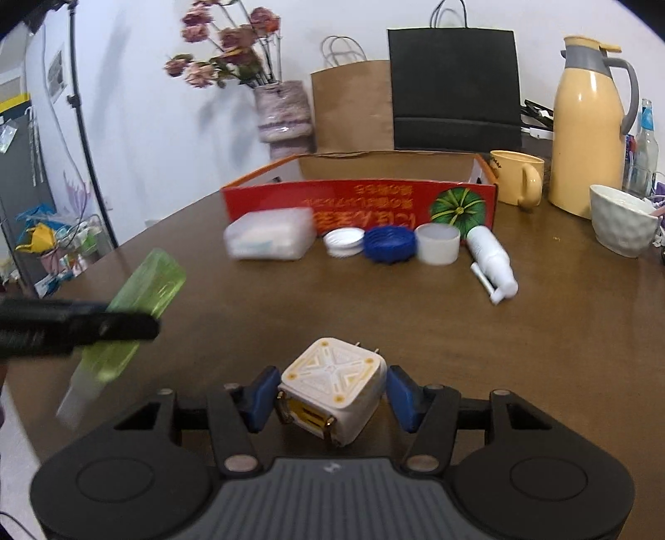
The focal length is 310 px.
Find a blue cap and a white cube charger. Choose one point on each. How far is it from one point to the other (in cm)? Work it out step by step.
Blue cap: pixel (389, 244), depth ≈ 28.1 cm
White cube charger: pixel (331, 391), depth ≈ 12.2 cm
Gap across the image ≈ 10.2 cm
Depth gap = 28.1 - 12.2 = 15.9 cm
Distance = √(gap across the image² + depth gap²) = √(10.2² + 15.9²) = 18.9 cm
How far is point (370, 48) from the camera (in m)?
0.533
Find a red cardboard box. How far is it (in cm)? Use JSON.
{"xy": [365, 190], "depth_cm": 30.5}
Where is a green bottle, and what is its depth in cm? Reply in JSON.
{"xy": [158, 280], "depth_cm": 16.8}
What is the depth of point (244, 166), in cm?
86.3
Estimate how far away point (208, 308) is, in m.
0.265
